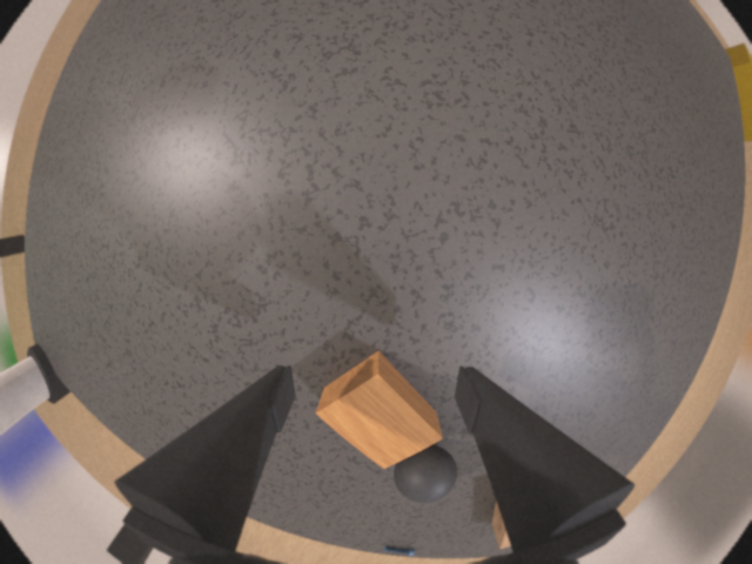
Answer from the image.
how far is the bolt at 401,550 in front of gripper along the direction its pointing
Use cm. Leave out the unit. 2.9
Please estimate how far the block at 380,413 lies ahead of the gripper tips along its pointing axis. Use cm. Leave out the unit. 1.4
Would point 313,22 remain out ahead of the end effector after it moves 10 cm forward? no
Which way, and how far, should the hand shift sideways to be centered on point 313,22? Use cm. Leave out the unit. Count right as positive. -3.5
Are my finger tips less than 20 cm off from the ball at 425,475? yes
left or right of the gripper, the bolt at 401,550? right
